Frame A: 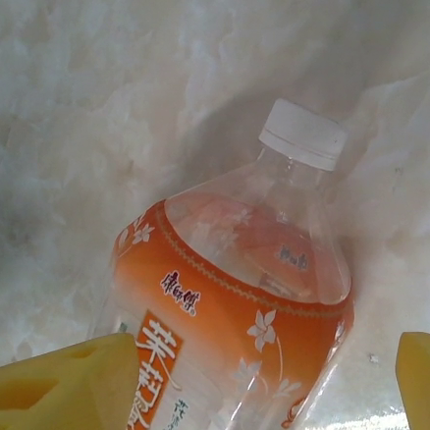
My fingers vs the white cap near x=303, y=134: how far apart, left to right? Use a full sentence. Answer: Laterally, the white cap near x=303, y=134 lies away from the gripper tips by 1.8 centimetres to the right.
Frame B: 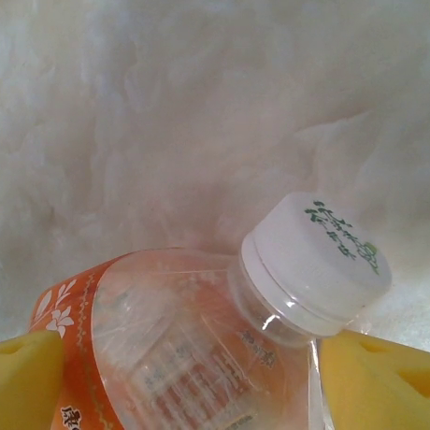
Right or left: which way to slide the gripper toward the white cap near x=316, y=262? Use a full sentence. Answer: In this image, the white cap near x=316, y=262 sits on the gripper's right.
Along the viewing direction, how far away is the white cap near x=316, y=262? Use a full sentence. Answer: The camera sees the white cap near x=316, y=262 at a depth of 7.9 centimetres.
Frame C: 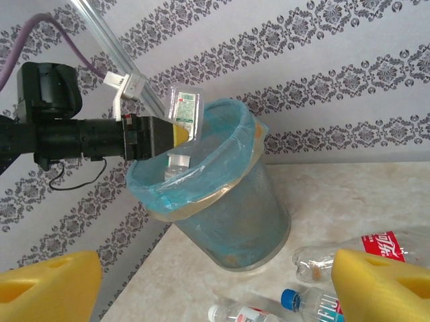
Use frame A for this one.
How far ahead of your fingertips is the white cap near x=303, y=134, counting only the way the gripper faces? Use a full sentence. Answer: The forward distance from the fingertips along the gripper's axis to the white cap near x=303, y=134 is 11.3 centimetres.
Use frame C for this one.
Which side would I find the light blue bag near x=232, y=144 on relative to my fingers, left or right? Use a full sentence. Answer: The lateral correction needed for the light blue bag near x=232, y=144 is to the right.
